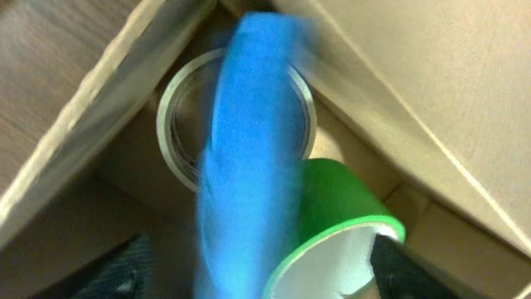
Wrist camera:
Is the gripper more to the left than the green tape roll located at <330, 235> is? (Y/N) -> Y
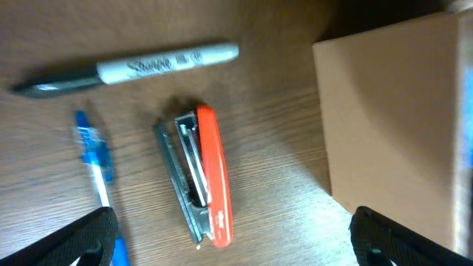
Is the gripper more to the left than the blue pen located at <96, 154> is? (Y/N) -> N
